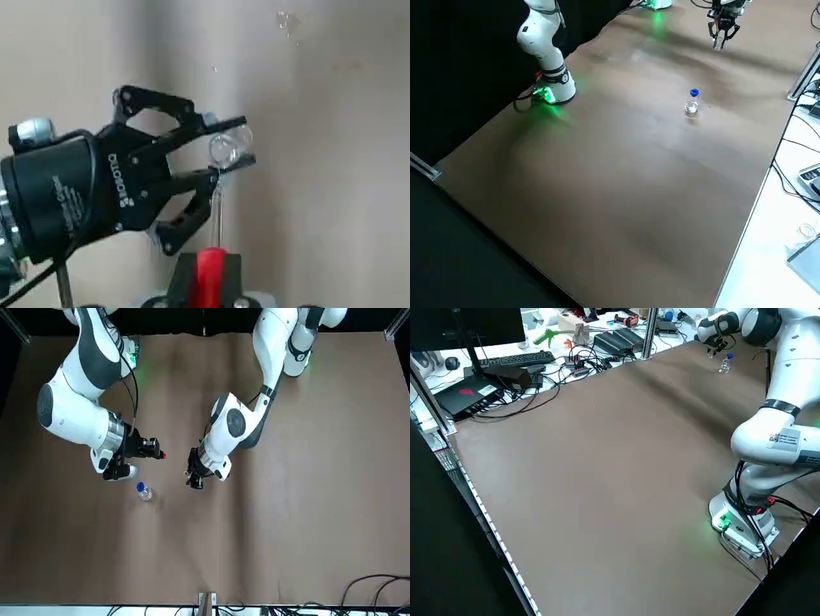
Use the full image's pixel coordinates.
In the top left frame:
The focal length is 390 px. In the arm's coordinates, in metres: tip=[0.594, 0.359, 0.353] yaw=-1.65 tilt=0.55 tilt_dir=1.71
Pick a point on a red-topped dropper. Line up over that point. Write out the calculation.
Red-topped dropper: at (207, 300)
Going straight down, the gripper lands at: (382, 123)
Gap right in the picture: about 0.012 m (measured parallel to the ground, though from here the point appears left of the landing spot)
Gap up in the picture: about 0.004 m
Picture right, in the arm's axes = (cos(yaw), sin(yaw)) = (cos(-1.65), sin(-1.65)) = (-0.079, -0.997)
Picture up, in the arm's axes = (-sin(yaw), cos(yaw)) = (0.997, -0.079)
Move = gap right * picture right + gap up * picture up = 0.012 * (-0.079, -0.997) + 0.004 * (0.997, -0.079) = (0.003, -0.012) m
Target = tip + move = (0.594, 0.359) + (0.003, -0.012) = (0.597, 0.347) m
Length of the move = sqrt(0.003^2 + (-0.012)^2) = 0.012 m
Already lined up (within 0.02 m)? 0.012 < 0.02, so yes
